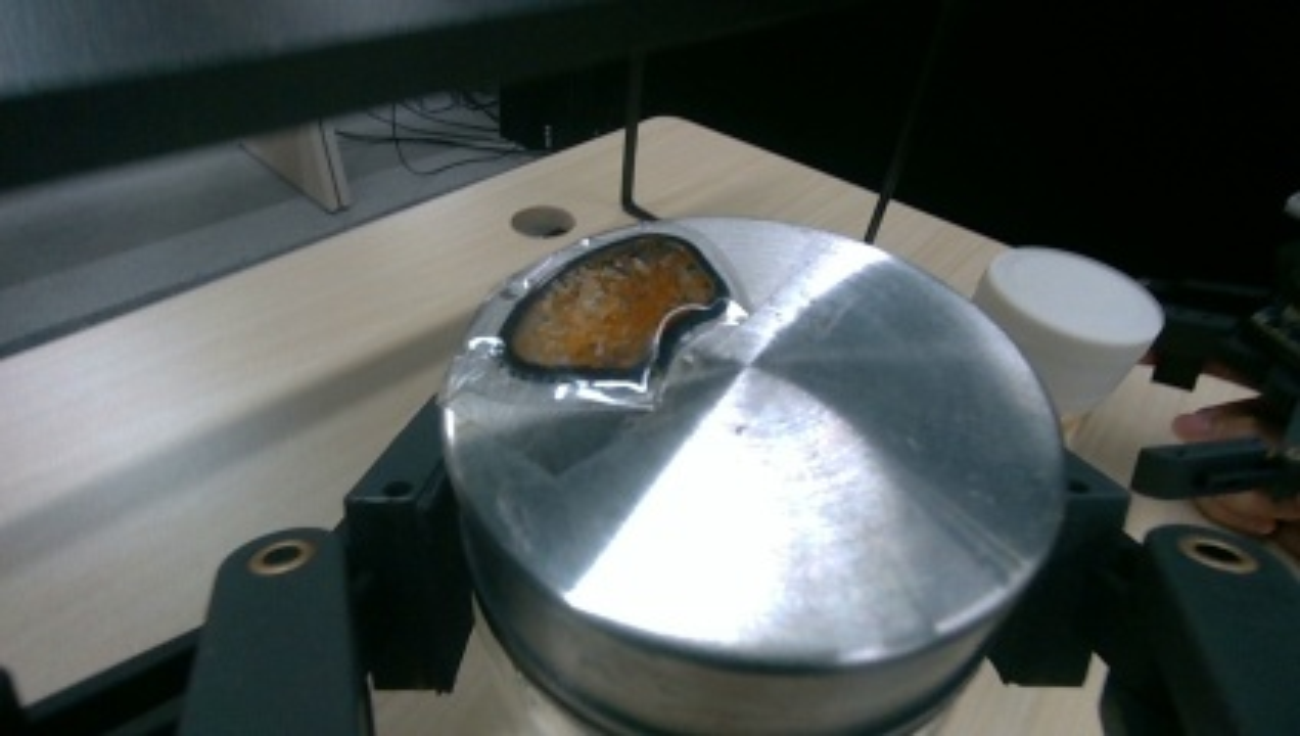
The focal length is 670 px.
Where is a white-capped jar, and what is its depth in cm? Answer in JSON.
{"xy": [1068, 317], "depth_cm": 24.6}
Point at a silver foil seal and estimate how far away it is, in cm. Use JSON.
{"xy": [752, 461], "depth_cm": 6.7}
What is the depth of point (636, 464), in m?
0.067
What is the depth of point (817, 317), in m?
0.081
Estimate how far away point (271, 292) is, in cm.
45.9
